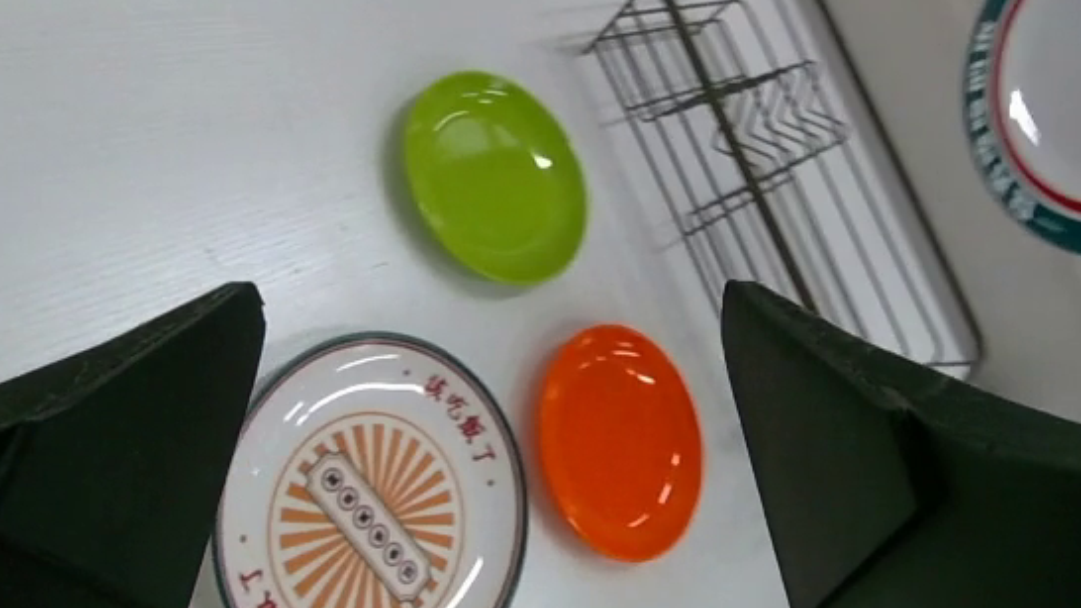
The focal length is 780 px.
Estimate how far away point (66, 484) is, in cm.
8.6
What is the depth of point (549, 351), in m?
0.513
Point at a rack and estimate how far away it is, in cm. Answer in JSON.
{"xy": [723, 58], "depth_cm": 77.9}
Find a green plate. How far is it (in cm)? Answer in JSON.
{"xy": [491, 161], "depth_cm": 52.7}
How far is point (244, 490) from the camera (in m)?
0.358
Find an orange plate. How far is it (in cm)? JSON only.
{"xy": [618, 428], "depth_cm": 52.0}
